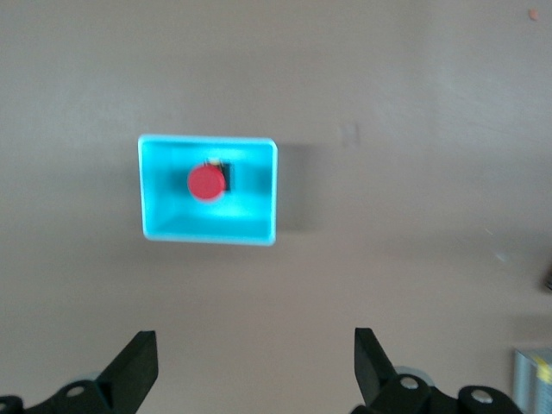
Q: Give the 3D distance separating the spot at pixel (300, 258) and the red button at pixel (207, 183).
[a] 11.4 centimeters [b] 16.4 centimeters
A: [b]
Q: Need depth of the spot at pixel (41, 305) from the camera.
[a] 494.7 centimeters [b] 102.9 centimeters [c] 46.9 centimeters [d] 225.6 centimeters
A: [c]
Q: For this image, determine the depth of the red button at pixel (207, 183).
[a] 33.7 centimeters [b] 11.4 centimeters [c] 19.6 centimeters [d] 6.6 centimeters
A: [a]
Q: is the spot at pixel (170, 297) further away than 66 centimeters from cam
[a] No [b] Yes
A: [a]
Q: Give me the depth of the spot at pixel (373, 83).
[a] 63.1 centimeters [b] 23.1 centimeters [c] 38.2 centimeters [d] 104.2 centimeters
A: [c]
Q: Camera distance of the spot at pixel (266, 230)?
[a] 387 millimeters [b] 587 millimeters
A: [a]
